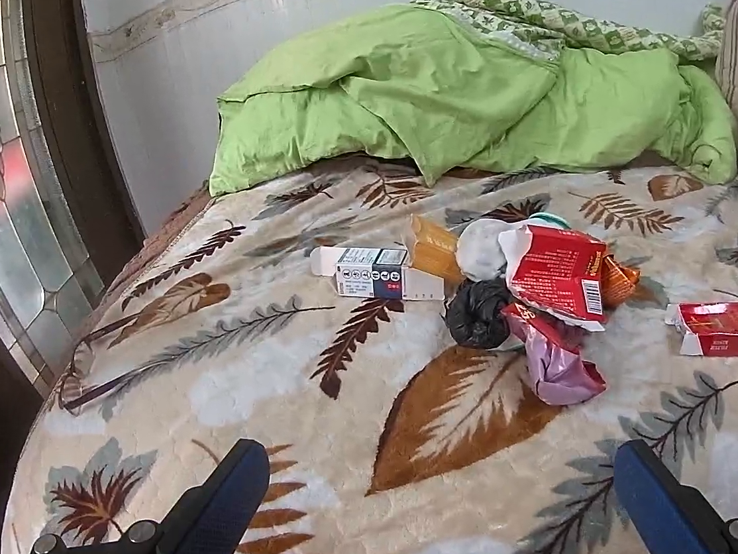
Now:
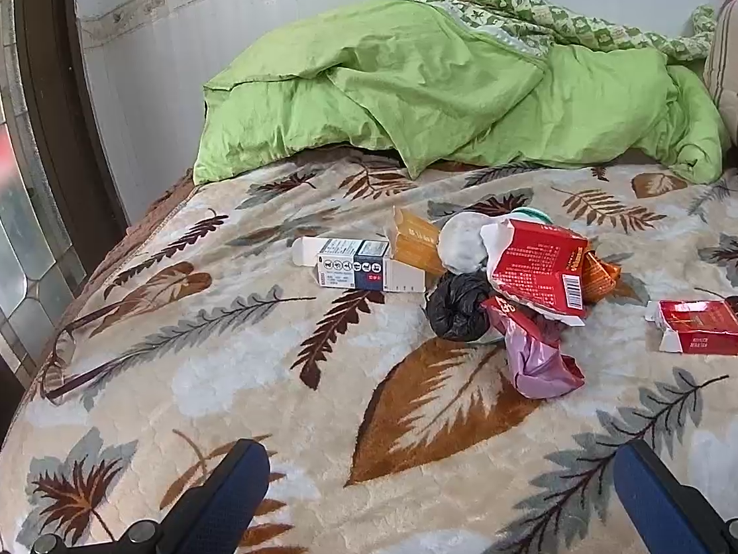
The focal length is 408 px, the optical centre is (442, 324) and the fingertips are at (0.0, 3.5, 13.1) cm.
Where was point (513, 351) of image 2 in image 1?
[534, 357]
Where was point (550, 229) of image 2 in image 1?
[568, 234]
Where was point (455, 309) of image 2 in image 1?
[475, 317]
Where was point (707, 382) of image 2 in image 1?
[728, 384]
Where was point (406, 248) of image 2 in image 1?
[424, 256]
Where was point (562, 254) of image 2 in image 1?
[581, 259]
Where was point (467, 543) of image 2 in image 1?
[488, 551]
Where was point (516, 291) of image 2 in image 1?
[536, 297]
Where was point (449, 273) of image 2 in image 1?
[468, 280]
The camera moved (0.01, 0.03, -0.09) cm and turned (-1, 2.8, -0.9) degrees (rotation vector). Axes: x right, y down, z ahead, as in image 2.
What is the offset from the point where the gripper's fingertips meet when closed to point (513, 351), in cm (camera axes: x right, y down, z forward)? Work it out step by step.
In image 1: (534, 357)
Lens distortion: small
Corrected for the turn = (534, 357) rotated by (1, -2.8, 0.9) degrees = (513, 351)
Shift in x = 513 - 513 = 0 px, too small to triangulate
Depth by eye ≈ 25.9 cm
Right of the camera = (x - centre x) × depth / focal length = (513 - 442) × 25.9 / 408 = 4.5 cm
Down from the camera = (y - centre y) × depth / focal length = (351 - 324) × 25.9 / 408 = 1.7 cm
Offset = (right, down, depth) - fingertips = (4.5, 1.7, 25.9) - (0.0, 3.5, 13.1) = (4.5, -1.8, 12.8) cm
Would closing now pinch that exact spot? no
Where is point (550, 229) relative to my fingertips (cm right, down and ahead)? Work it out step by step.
In image 1: (568, 234)
Lens distortion: small
Corrected for the turn = (568, 234) rotated by (1, -2.8, 0.9) degrees = (548, 230)
Shift in x = 548 - 550 = -2 px, too small to triangulate
Depth by eye ≈ 31.0 cm
Right of the camera ≈ 8.5 cm
Down from the camera ≈ -7.6 cm
Offset = (right, down, depth) - fingertips = (8.5, -7.6, 31.0) - (0.0, 3.5, 13.1) = (8.5, -11.1, 17.9) cm
Would closing now pinch that exact spot? no
